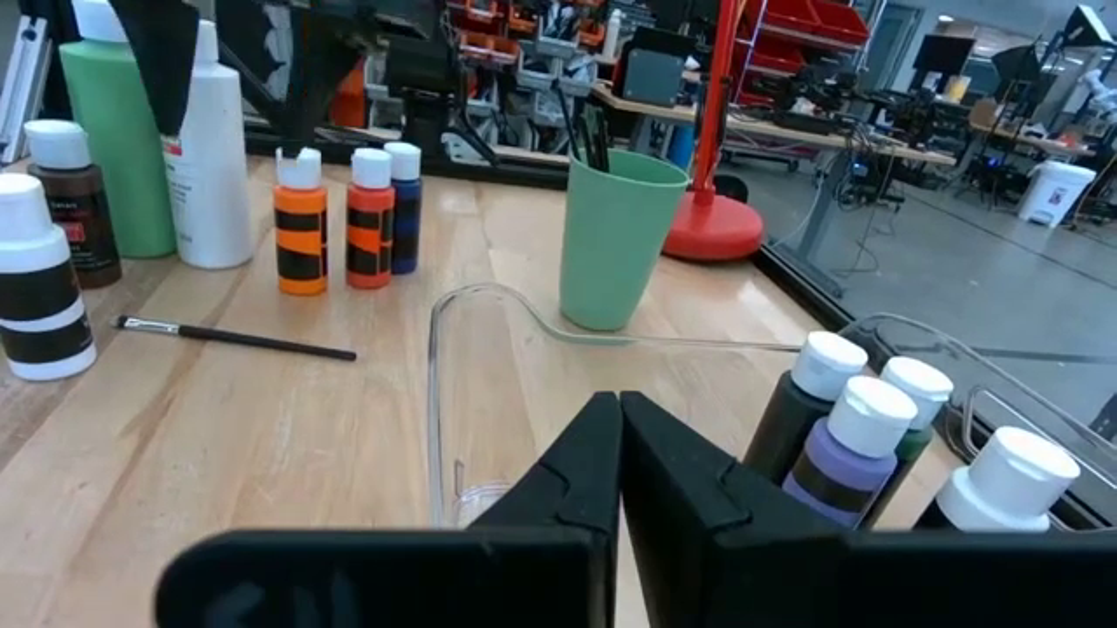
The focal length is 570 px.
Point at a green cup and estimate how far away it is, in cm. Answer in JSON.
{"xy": [622, 203], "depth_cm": 37.7}
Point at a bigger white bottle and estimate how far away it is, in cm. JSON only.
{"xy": [203, 154], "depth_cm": 35.8}
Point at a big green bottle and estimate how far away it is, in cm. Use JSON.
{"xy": [114, 114], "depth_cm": 35.5}
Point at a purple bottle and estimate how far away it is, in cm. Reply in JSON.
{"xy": [843, 468], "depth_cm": 22.2}
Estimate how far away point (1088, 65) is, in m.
4.088
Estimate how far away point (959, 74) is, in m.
3.683
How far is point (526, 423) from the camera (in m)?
0.329
